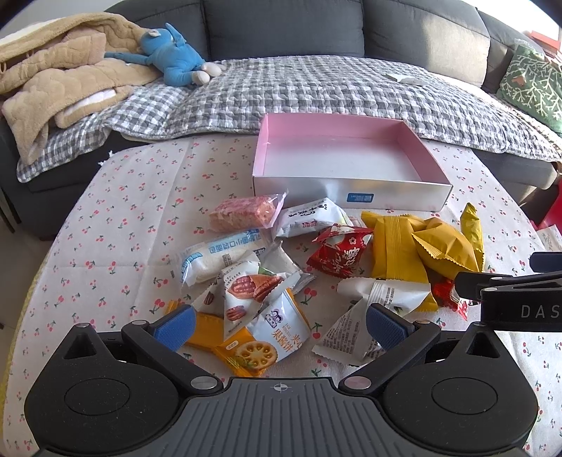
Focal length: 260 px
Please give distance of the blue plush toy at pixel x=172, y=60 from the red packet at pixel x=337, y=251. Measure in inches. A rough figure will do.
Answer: About 29in.
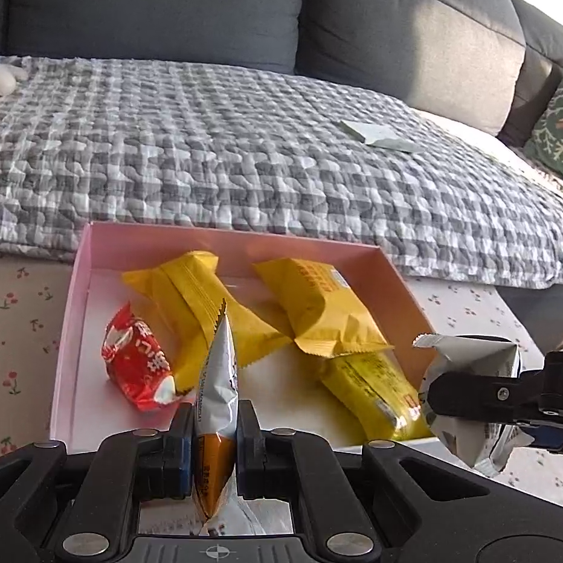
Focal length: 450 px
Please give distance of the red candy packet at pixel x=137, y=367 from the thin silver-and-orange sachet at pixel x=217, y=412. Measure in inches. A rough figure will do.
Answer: About 6in.
